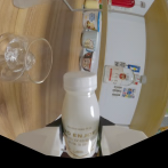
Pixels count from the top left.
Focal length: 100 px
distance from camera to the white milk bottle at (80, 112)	3.9 in
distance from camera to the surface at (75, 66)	21.9 in
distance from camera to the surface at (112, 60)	74.7 in
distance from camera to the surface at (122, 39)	69.4 in
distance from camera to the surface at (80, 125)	3.9 in
